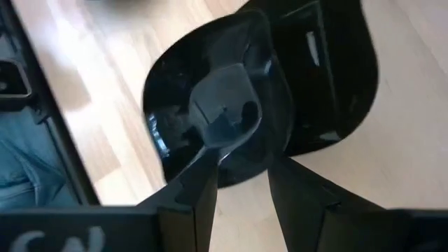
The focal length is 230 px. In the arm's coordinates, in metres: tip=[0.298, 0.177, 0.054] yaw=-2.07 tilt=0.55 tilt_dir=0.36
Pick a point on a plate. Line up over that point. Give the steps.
Plate: at (218, 133)
Where the gripper would land: (248, 162)
Gap right in the picture: about -0.016 m
Gap up in the picture: about 0.014 m
Picture right, in the arm's axes = (cos(yaw), sin(yaw)) = (cos(-2.07), sin(-2.07)) = (-0.479, -0.878)
Picture up, in the arm's axes = (-sin(yaw), cos(yaw)) = (0.878, -0.479)
Move = gap right * picture right + gap up * picture up = -0.016 * (-0.479, -0.878) + 0.014 * (0.878, -0.479) = (0.020, 0.007) m
Target = tip + move = (0.298, 0.177) + (0.020, 0.007) = (0.318, 0.184) m
Length of the move = sqrt(0.020^2 + 0.007^2) = 0.021 m
Lined up before moving (within 0.02 m)? 0.021 >= 0.02, so no
